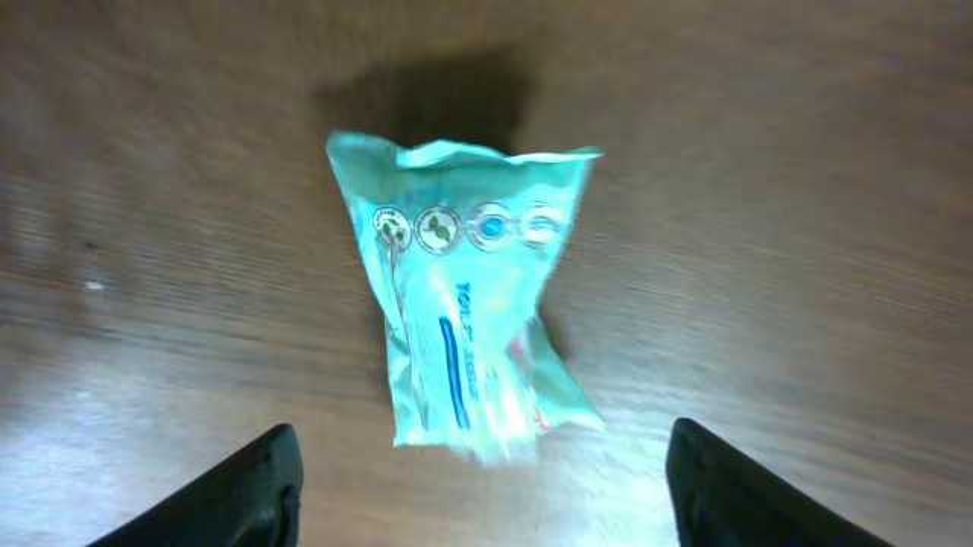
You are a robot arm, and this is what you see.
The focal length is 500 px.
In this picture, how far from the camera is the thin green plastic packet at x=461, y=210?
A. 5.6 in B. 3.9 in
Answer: A
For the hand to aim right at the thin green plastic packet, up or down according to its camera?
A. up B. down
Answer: A
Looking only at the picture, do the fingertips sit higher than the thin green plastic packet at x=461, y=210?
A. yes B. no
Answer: B
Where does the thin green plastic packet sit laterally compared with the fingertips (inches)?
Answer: left: 0.3 in
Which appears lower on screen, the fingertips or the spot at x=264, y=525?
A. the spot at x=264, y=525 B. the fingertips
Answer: A
